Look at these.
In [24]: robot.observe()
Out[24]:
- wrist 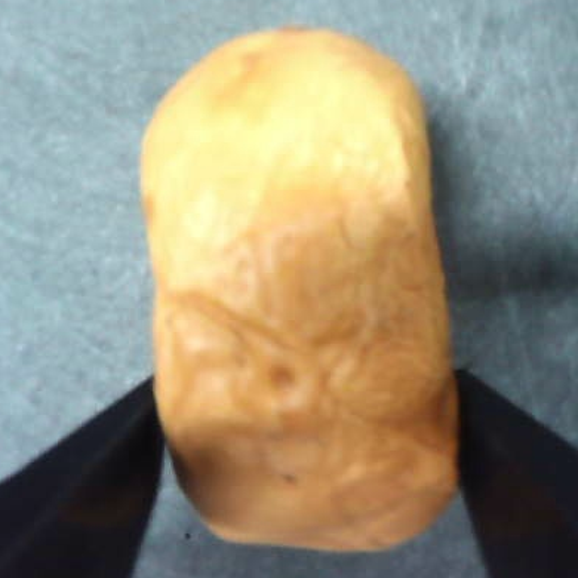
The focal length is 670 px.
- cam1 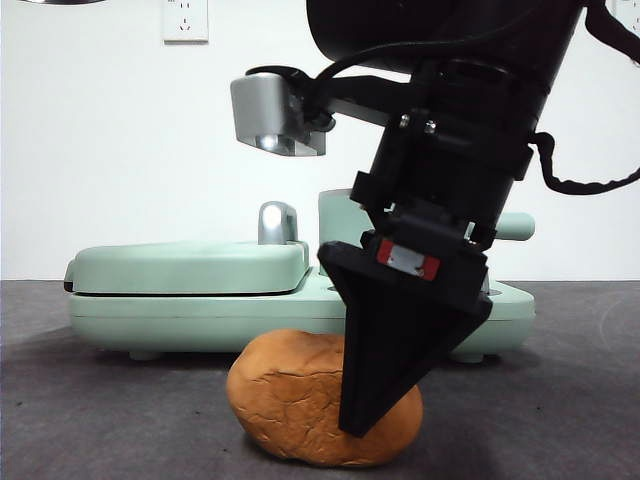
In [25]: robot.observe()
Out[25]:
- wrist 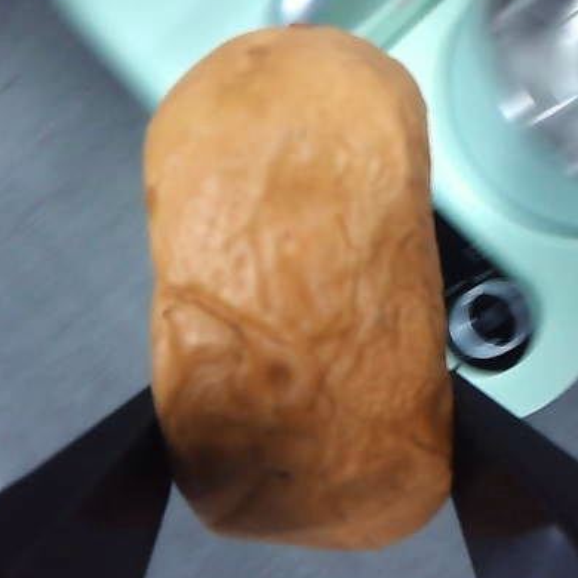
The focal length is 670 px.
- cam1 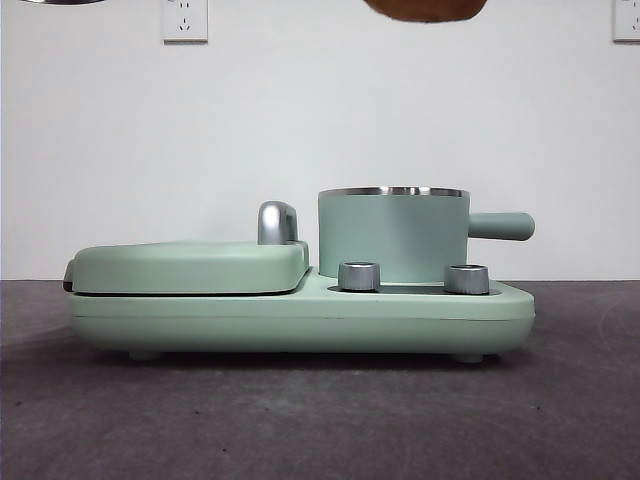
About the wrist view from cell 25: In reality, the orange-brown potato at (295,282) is 1.8 inches wide.
